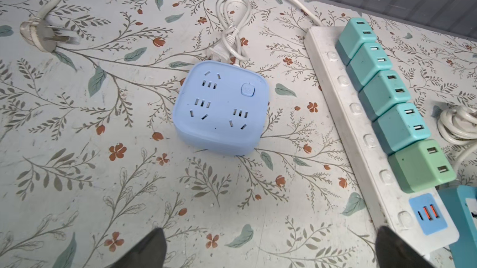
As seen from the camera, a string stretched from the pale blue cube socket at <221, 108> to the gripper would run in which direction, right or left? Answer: right
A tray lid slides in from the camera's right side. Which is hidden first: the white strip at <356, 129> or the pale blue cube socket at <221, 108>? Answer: the white strip
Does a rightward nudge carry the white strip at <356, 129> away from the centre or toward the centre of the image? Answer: away from the centre
